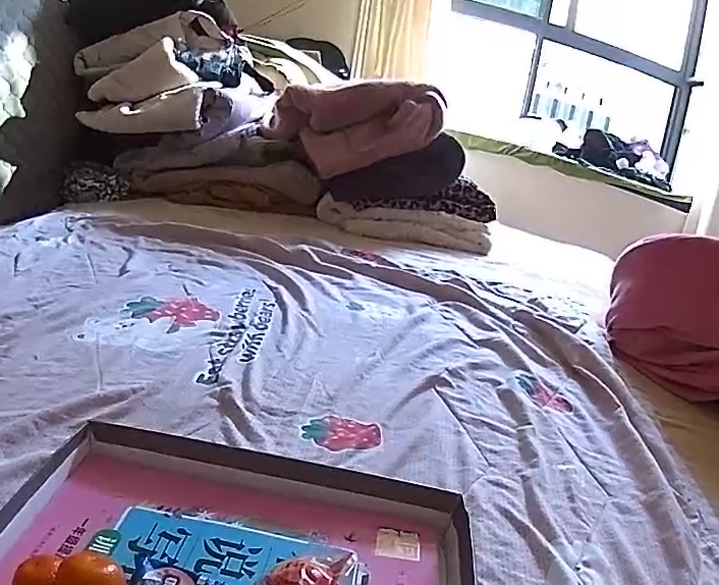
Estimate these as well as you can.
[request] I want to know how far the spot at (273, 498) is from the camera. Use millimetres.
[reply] 444mm.
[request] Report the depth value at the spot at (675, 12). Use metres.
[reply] 3.164m.
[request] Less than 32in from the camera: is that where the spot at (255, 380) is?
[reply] Yes.
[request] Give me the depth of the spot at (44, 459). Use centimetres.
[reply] 43.7cm.
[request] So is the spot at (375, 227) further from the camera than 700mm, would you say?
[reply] Yes.
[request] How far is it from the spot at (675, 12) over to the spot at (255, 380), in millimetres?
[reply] 3740mm.
